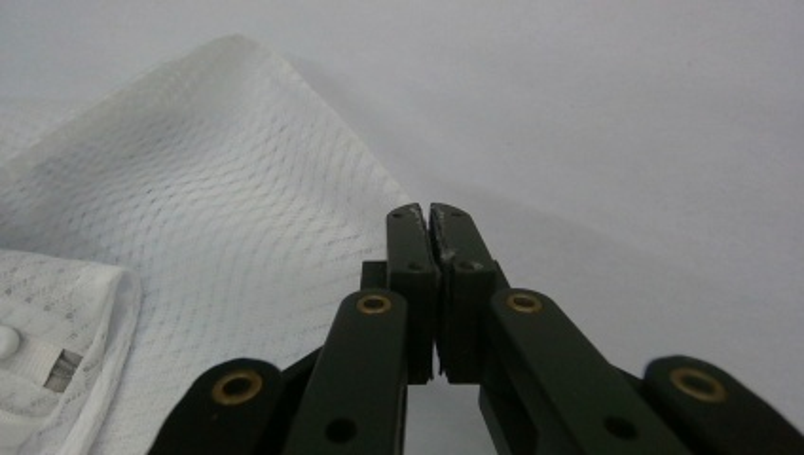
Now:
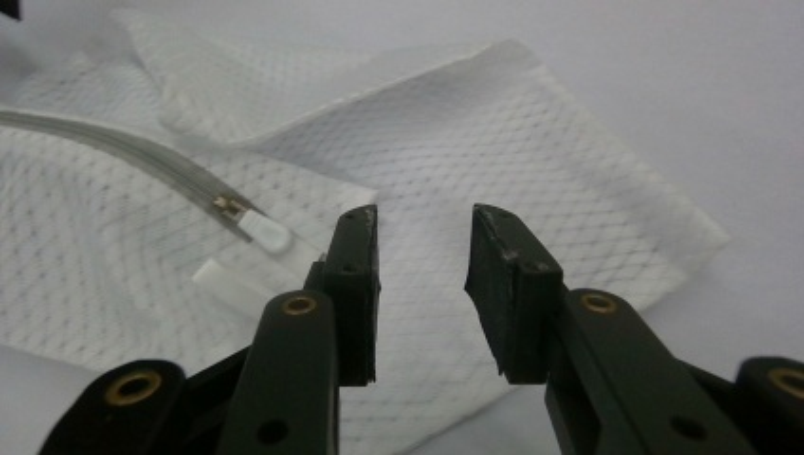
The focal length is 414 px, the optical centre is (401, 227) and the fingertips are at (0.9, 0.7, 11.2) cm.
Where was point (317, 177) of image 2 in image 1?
[47, 260]
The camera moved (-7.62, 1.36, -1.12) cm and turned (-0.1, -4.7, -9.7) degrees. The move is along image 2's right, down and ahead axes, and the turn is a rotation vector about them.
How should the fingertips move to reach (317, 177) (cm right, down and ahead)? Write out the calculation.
Match in image 1: (47, 260)
Lens distortion: small
Without the rotation = (47, 260) rotated by (0.1, 4.7, 9.7) degrees = (102, 204)
Parallax in x = 102 - 317 = -215 px
Pixels from centre = 102 - 401 = -299 px
Depth = (focal length · move right - pixels from centre · move ahead) / parallax = (414 · (-7.62) - (-299) · (-1.12)) / (-215) = (-3154.68 - 334.88) / (-215) = -3489.56 / (-215) = 16.2 cm
Right of the camera = (x - centre x) · depth / focal length = (317 - 401) · 16.2 / 414 = -3.3 cm
Down from the camera = (y - centre y) · depth / focal length = (177 - 227) · 16.2 / 414 = -2.0 cm
Offset = (right, down, depth) - fingertips = (-3.3, -2.0, 16.2) - (0.9, 0.7, 11.2) = (-4.2, -2.7, 5.0) cm
Would the fingertips close on that exact spot? no
